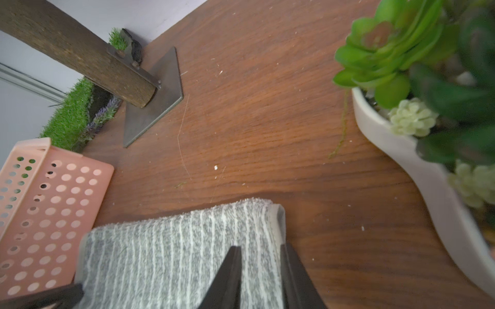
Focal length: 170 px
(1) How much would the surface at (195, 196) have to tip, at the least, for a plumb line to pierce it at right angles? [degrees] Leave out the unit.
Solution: 0
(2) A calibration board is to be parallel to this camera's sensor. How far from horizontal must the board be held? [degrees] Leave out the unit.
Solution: 36
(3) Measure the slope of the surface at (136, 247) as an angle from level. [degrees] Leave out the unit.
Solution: 10
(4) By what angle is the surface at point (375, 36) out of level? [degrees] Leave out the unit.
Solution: 7
